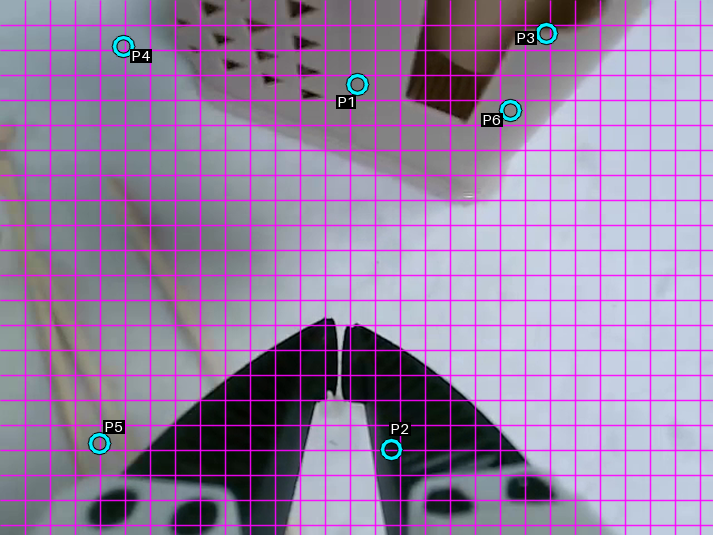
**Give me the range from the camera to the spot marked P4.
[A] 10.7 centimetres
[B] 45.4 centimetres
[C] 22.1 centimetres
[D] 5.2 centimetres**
[C]

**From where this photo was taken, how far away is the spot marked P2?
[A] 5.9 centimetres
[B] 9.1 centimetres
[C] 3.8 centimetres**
[B]

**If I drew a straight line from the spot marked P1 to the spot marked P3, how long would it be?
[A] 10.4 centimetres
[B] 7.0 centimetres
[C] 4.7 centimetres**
[B]

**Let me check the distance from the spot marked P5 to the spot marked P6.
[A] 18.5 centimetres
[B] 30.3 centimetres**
[A]

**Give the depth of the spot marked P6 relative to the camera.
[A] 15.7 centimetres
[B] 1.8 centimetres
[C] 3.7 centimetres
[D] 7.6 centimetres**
[A]

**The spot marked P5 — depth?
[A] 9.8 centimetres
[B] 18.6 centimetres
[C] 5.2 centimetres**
[B]

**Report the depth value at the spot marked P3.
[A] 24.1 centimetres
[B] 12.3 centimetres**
[B]

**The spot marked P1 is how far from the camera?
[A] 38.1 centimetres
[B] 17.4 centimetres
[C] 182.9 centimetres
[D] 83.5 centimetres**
[B]

